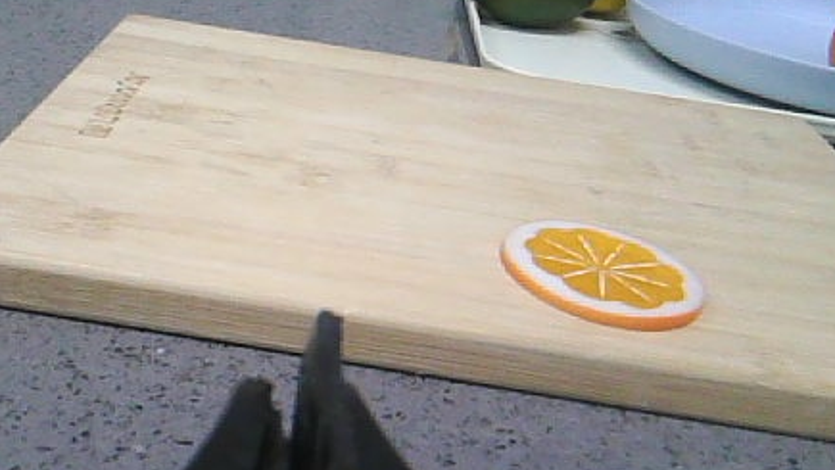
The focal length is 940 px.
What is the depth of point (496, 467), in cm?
22.5
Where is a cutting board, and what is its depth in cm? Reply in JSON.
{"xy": [215, 183], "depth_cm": 30.8}
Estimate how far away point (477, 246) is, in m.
0.29
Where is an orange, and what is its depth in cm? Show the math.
Pixel: (607, 277)
Edges: (503, 242), (701, 308)
Apparent span = √((701 - 503)² + (308 - 242)²) = 209 px
Physical span ≈ 5.8 cm
Distance = focal length · physical span / apparent span = 940 · 5.8 / 209 = 26.1 cm
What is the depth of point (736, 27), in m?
0.64
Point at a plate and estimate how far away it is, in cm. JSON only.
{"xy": [732, 20], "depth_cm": 64.5}
